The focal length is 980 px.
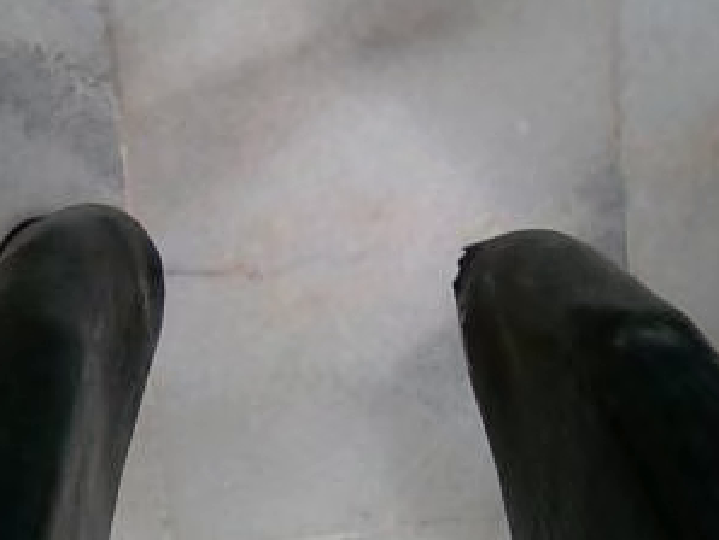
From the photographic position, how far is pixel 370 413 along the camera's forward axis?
67.7 cm

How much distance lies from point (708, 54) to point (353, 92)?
0.24 meters

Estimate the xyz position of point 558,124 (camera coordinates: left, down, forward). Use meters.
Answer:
(-0.130, -0.098, 0.664)

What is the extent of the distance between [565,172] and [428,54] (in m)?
0.12

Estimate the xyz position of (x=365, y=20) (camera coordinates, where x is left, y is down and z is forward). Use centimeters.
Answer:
(-0.2, -16.3, 63.0)

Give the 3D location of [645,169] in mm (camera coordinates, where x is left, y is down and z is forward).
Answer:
(-190, -69, 680)

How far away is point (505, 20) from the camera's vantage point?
0.65 metres

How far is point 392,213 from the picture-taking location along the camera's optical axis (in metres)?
0.66

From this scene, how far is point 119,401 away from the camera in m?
0.08

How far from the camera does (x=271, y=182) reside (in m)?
0.64

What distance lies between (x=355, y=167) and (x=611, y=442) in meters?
0.58

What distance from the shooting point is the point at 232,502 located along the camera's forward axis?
675mm

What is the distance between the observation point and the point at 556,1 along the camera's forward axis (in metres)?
0.65

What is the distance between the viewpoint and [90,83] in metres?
0.61

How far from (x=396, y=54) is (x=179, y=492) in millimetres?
329

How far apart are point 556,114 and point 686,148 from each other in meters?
0.10

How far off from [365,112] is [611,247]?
19.4 centimetres

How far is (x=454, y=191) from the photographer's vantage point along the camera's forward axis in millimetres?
660
